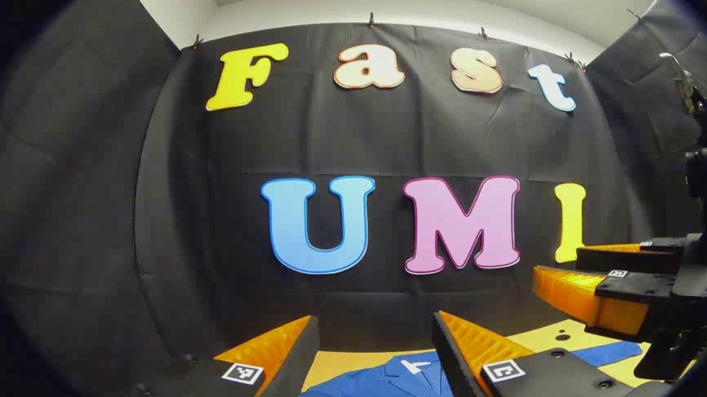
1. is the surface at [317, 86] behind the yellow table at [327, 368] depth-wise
Yes.
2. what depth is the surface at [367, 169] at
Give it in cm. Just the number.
74.2
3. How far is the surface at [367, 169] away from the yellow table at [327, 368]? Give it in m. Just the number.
0.687
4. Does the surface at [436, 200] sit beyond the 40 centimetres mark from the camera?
Yes.
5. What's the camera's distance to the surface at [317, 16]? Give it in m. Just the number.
0.864
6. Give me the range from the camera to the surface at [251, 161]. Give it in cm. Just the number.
75.8
